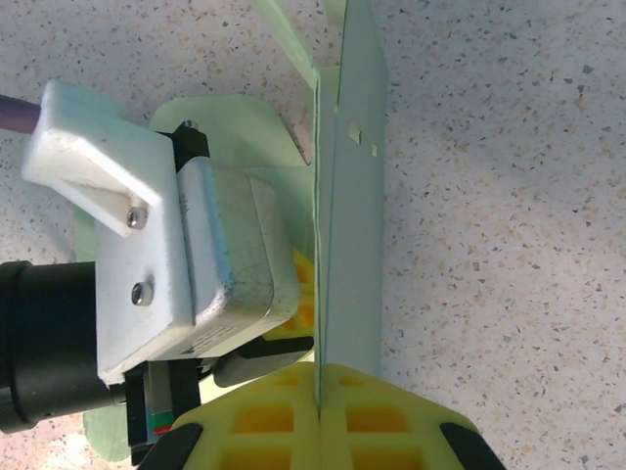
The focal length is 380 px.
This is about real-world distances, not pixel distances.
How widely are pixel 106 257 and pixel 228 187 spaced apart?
1.82 inches

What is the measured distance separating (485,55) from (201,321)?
0.180 m

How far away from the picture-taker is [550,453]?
0.640 ft

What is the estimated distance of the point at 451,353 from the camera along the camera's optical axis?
0.656ft

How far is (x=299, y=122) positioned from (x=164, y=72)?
8.4cm

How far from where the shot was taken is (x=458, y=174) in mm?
193

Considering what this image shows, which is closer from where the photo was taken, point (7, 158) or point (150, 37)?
point (150, 37)

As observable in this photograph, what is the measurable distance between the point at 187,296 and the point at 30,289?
0.241 feet

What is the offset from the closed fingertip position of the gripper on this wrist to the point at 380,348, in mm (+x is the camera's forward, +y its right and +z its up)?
(112, 34, -24)

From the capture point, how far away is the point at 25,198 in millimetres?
237

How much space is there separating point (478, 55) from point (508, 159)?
0.174 feet

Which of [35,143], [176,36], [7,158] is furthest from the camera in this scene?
[7,158]

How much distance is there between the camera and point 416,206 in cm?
19.7

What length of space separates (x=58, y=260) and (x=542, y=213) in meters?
0.278

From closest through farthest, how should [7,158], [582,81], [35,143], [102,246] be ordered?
[35,143]
[102,246]
[582,81]
[7,158]

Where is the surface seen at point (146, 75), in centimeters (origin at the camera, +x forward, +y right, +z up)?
(21.7, -9.6, 9.3)

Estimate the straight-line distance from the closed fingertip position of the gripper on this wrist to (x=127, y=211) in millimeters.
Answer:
68

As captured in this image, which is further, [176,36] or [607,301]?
[176,36]

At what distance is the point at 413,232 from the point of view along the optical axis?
19.9 centimetres

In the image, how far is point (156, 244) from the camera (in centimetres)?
10.2

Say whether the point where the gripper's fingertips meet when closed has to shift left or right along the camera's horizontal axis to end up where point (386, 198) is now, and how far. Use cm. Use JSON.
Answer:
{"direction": "right", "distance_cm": 3.6}

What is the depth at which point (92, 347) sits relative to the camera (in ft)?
0.431

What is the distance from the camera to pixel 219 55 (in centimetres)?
20.9

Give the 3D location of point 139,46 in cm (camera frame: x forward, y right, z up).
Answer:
(21.7, -10.0, 11.0)

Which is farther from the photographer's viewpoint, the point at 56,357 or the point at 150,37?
the point at 150,37

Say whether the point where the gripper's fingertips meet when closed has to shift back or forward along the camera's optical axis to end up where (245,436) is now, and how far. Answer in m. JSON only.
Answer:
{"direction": "back", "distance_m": 0.032}

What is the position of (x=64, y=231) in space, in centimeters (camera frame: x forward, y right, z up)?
(23.4, -15.5, 0.5)
